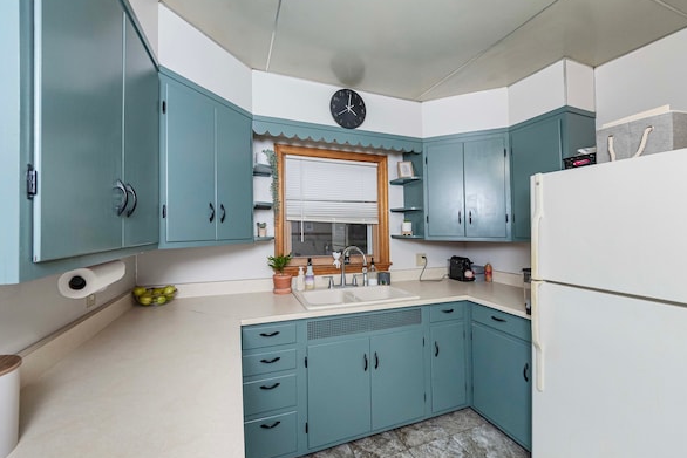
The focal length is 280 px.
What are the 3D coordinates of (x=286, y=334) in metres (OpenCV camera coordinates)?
(-0.34, 0.63, 1.62)

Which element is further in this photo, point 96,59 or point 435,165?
point 435,165

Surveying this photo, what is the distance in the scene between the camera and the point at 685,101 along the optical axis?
1.63m

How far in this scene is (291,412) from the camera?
1624 mm

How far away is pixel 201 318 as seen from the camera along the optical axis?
1.55 metres

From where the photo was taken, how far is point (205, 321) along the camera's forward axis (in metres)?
1.49

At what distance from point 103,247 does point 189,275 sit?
1315 millimetres

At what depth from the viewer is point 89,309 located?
4.32 feet

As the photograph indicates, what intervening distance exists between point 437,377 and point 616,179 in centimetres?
159

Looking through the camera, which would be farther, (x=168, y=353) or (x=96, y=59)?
(x=168, y=353)

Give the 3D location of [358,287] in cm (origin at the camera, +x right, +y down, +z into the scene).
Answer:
(12, 49, 230)

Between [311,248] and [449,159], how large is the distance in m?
1.38

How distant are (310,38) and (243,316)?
1.67m

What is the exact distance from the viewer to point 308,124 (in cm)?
206

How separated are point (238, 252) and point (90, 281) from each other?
4.15 feet

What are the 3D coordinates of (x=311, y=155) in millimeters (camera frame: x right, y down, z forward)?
(-275, -611, 2319)

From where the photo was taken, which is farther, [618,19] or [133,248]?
[618,19]

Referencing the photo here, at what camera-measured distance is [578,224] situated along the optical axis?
1.28 metres

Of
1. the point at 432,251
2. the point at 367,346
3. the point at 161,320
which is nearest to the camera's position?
the point at 161,320

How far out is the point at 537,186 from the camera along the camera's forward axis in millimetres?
1475

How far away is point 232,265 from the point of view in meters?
2.11

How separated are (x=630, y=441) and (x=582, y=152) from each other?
1282 millimetres

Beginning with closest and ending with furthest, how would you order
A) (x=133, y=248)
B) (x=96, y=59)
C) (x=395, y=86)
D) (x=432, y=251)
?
(x=96, y=59)
(x=133, y=248)
(x=395, y=86)
(x=432, y=251)
